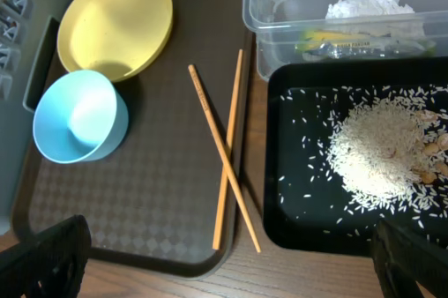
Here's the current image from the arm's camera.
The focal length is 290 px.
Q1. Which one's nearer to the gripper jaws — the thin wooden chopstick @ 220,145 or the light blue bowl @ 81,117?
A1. The thin wooden chopstick

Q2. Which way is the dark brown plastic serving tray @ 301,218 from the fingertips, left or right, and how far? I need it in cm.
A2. 7.7 cm to the right

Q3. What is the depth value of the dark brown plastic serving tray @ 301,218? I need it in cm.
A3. 29.8 cm

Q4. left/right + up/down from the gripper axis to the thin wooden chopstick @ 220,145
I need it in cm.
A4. 0.8 cm to the left, then 7.4 cm down

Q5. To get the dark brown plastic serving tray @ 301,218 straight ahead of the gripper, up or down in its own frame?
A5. Down

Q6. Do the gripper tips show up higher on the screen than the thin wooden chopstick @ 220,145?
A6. No

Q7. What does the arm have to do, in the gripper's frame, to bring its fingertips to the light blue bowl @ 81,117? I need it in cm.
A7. 20.3 cm to the left, then 6.7 cm down, then 29.8 cm forward

